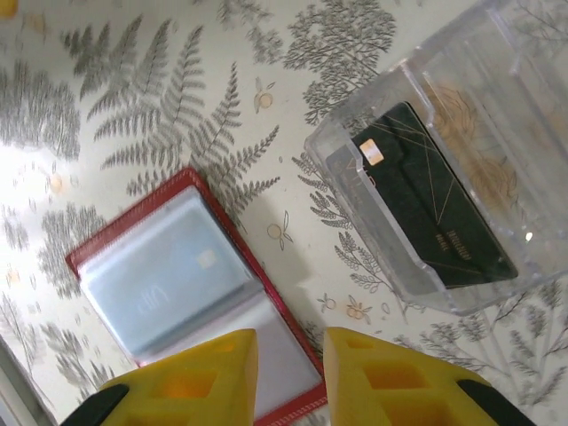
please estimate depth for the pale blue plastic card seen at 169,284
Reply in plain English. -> The camera is separated from the pale blue plastic card seen at 169,284 by 200 millimetres.
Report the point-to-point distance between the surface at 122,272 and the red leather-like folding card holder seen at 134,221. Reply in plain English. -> The estimated distance from the red leather-like folding card holder seen at 134,221 to the surface at 122,272 is 31 millimetres.
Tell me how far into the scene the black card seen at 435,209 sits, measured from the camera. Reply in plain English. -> The image puts the black card seen at 435,209 at a depth of 148 millimetres.
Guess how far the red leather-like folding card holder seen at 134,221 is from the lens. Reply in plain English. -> The image puts the red leather-like folding card holder seen at 134,221 at a depth of 204 millimetres.
